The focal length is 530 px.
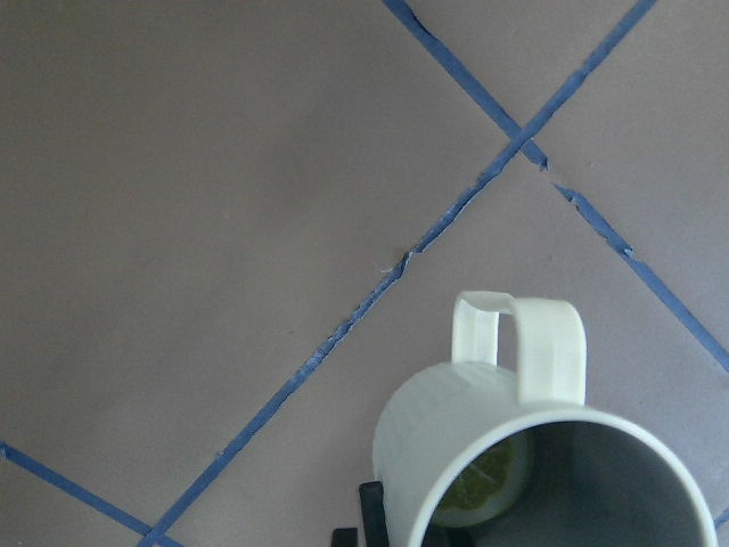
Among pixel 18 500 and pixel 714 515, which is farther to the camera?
pixel 714 515

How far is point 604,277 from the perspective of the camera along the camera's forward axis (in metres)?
0.396

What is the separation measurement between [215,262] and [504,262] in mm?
201

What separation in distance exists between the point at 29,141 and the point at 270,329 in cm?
18.8

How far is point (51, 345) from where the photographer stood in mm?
352

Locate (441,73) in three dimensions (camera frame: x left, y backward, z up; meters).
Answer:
(-0.049, -0.341, 0.131)

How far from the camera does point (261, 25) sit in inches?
12.61

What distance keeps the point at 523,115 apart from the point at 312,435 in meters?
0.273

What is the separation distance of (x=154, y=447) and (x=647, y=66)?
434 millimetres

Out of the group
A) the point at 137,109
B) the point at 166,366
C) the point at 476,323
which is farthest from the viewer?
the point at 166,366

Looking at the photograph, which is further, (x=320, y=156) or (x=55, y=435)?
(x=55, y=435)

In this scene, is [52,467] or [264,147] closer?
[264,147]

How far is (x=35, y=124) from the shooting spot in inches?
12.48

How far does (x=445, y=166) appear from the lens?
0.358m

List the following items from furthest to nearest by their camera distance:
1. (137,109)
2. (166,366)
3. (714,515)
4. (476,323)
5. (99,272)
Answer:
(714,515)
(166,366)
(99,272)
(137,109)
(476,323)

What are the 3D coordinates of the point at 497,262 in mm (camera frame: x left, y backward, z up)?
(-95, -381, 10)

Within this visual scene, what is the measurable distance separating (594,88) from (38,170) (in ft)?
1.187

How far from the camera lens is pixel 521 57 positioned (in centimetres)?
34.5

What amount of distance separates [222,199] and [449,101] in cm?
16.1

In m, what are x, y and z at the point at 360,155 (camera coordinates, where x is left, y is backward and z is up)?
(0.003, -0.348, 0.080)

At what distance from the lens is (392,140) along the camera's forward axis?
0.348 m

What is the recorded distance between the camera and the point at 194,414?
1.242ft

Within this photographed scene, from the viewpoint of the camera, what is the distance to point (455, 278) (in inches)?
14.94
